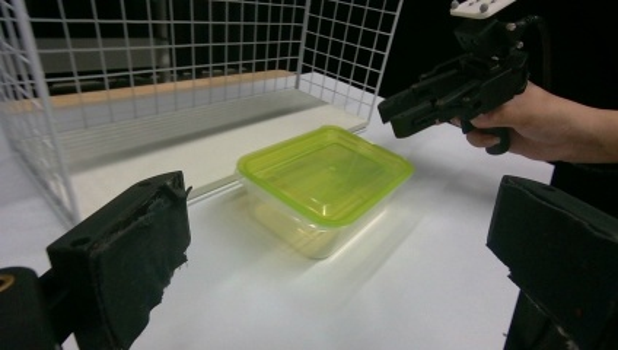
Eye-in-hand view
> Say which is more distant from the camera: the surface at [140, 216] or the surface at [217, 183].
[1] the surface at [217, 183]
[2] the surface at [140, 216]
1
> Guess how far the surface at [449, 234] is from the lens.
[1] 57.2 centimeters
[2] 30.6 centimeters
2
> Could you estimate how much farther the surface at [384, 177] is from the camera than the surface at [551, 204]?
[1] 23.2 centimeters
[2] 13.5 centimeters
1
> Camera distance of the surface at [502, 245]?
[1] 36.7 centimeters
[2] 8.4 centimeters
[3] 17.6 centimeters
2
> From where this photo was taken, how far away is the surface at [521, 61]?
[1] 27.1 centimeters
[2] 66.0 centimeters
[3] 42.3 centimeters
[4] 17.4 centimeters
1
